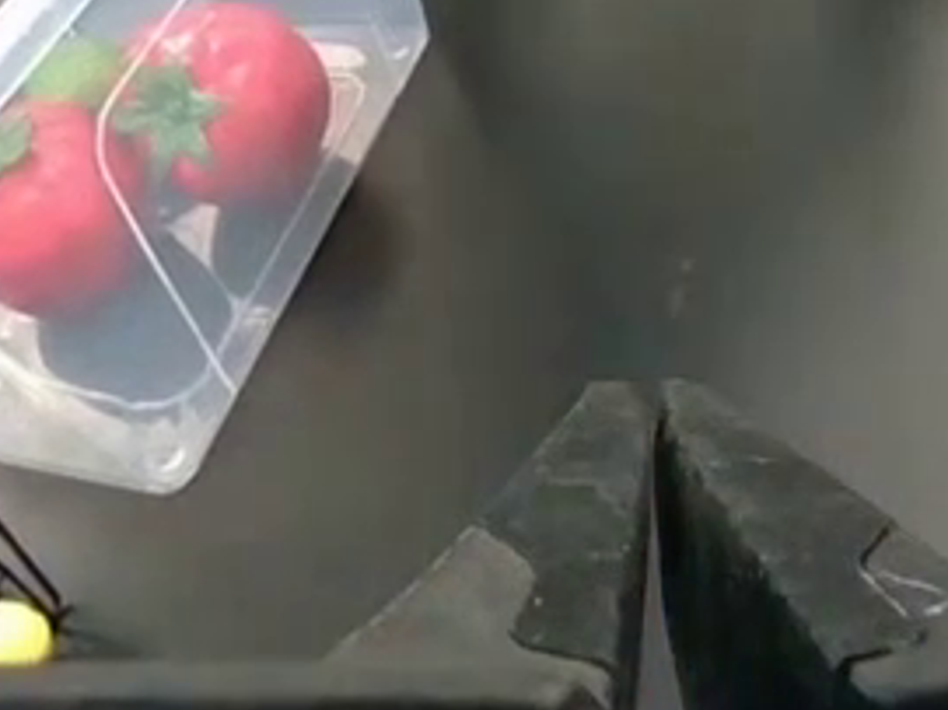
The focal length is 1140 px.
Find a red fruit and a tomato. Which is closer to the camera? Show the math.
Red fruit: at (26, 225), depth ≈ 26.1 cm
Tomato: at (236, 96), depth ≈ 32.5 cm
Compare the depths: 26.1 < 32.5
Closer to the camera: red fruit
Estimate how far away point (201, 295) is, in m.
0.326
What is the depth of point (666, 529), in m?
0.091
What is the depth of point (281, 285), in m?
0.366
